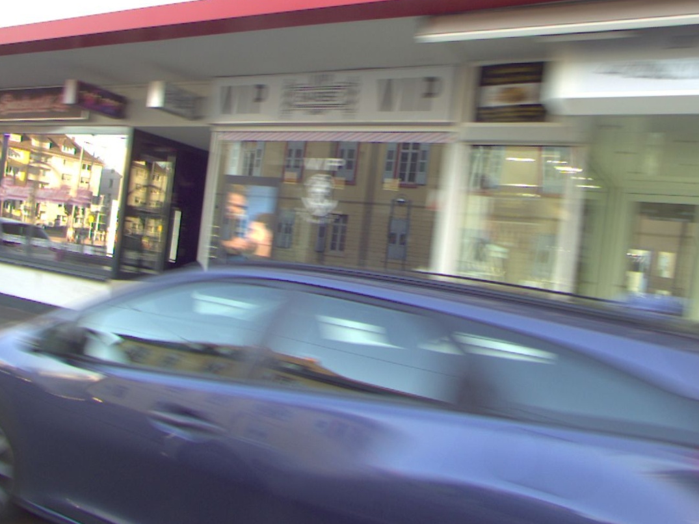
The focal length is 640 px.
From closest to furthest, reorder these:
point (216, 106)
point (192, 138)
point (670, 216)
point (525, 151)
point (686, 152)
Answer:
point (686, 152)
point (525, 151)
point (216, 106)
point (192, 138)
point (670, 216)

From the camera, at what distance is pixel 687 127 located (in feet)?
15.7

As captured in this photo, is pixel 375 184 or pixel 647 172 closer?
pixel 647 172

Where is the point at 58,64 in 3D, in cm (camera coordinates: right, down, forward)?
(-377, -245, 818)

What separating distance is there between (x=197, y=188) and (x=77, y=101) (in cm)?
633

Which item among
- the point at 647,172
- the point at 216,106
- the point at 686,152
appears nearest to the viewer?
the point at 686,152

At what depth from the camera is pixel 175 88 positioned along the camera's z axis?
7.79 m

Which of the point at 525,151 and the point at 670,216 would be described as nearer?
the point at 525,151

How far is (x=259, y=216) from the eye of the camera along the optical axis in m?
7.58

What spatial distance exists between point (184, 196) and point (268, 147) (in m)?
5.76

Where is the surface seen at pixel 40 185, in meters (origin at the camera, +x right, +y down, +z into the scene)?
(-4.84, -1.14, 9.90)

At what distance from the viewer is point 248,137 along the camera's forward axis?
771 cm

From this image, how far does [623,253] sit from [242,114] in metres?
4.81

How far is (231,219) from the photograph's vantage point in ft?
25.6

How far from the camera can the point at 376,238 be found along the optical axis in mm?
14505

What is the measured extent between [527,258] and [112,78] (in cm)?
596

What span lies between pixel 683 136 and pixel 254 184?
4.50 metres

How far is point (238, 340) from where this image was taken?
4.11m

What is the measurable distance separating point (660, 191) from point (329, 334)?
624 cm

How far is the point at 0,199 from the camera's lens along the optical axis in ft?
33.6

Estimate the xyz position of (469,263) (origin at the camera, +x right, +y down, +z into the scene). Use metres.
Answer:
(1.19, 0.02, 6.46)

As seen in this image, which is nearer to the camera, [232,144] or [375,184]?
[232,144]

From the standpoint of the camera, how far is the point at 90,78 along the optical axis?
28.6 feet
